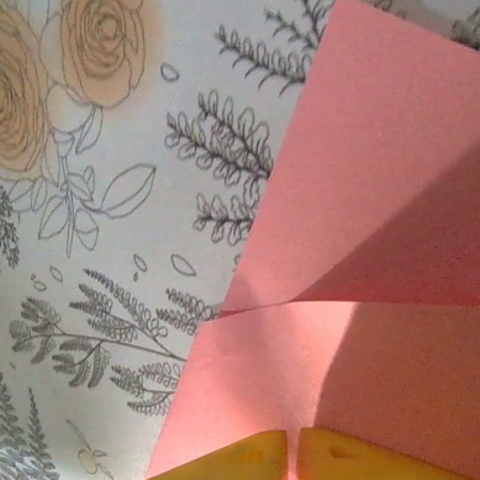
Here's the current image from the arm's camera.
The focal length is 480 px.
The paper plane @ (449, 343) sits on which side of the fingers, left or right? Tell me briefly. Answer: Relative to my fingers, the paper plane @ (449, 343) is on my right.
